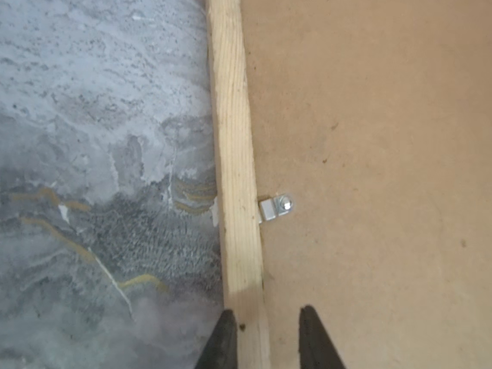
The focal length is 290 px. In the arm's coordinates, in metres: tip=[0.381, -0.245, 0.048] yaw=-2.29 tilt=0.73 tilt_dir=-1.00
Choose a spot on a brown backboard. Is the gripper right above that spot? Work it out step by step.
Brown backboard: pixel (444, 117)
Where the gripper would land: (253, 313)
Gap right in the image ≈ 0.109 m
Gap up in the image ≈ 0.085 m
Image right, in the arm's axes = (cos(yaw), sin(yaw)) = (cos(-2.29), sin(-2.29)) = (-0.659, -0.752)
Image up, in the arm's axes = (-sin(yaw), cos(yaw)) = (0.752, -0.659)
Move = gap right × image right + gap up × image up = 0.109 × (-0.659, -0.752) + 0.085 × (0.752, -0.659) = (-0.008, -0.138) m
Goal = tip + move = (0.381, -0.245) + (-0.008, -0.138) = (0.373, -0.383) m
Length of the move = √((-0.008)² + (-0.138)²) = 0.138 m
Lined up (within 0.02 m)? 0.138 ≥ 0.02, so no
